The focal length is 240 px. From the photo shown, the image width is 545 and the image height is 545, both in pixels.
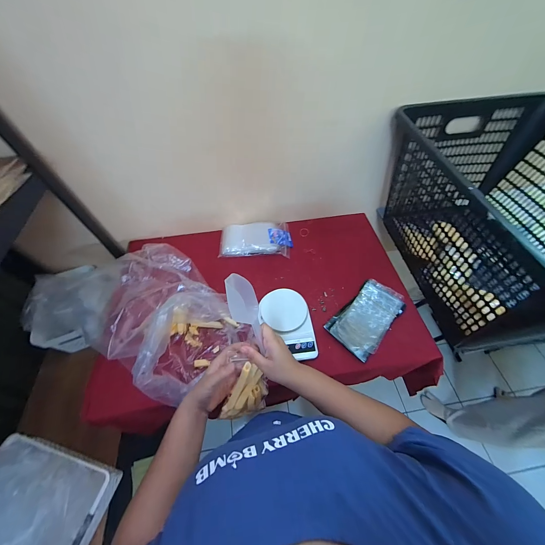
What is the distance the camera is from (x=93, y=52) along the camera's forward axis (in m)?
0.534

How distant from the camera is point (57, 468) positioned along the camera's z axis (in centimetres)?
53.5

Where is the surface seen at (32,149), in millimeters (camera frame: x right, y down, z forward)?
(-518, -265, 516)

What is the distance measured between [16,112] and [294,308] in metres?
0.700

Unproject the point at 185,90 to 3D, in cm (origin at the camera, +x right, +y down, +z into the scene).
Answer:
(-25.1, -52.3, 68.8)

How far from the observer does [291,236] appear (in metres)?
0.757

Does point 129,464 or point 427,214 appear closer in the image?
point 427,214

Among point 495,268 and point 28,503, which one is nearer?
point 495,268

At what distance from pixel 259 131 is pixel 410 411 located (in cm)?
148.0

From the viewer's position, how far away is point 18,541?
0.460 m

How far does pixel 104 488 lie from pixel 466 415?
4.512 feet

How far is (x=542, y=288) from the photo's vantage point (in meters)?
0.309

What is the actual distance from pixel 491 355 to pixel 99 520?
1.836 meters

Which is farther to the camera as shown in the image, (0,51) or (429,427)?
(429,427)

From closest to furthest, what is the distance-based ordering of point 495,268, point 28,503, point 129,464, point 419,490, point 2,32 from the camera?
1. point 419,490
2. point 495,268
3. point 2,32
4. point 28,503
5. point 129,464

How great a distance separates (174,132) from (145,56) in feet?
0.562

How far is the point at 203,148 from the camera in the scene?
78.0 centimetres

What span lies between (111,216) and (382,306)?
2.619 ft

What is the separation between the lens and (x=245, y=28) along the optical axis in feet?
2.145

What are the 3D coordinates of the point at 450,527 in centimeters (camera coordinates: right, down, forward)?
(13.1, 18.8, 17.1)

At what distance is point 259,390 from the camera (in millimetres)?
419

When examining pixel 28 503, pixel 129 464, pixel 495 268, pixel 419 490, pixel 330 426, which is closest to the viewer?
pixel 419 490

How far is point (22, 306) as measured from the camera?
0.641m
